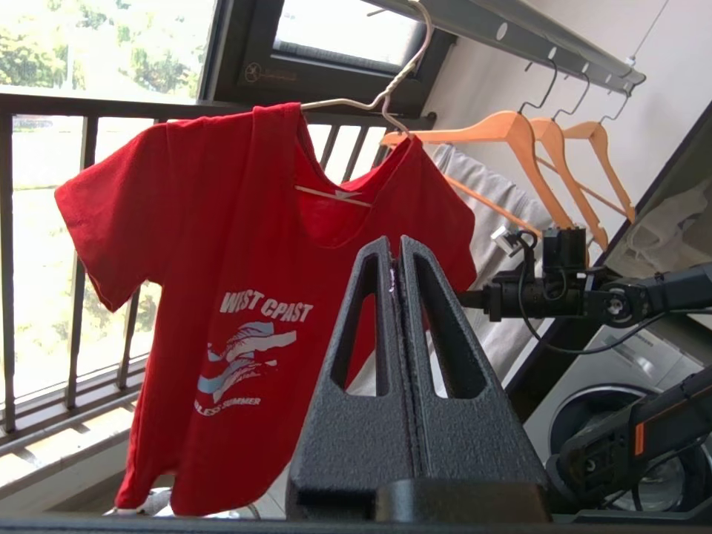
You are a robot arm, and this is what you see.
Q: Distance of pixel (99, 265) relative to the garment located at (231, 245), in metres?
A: 0.124
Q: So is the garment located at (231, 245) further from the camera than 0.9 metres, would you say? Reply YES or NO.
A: NO
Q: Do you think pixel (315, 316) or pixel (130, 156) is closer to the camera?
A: pixel (130, 156)
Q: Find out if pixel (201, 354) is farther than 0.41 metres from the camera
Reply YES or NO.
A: YES
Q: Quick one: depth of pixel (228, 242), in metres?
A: 0.490
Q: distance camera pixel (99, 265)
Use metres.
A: 0.444
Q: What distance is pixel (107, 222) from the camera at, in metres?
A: 0.436
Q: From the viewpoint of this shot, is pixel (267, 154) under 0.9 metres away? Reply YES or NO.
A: YES
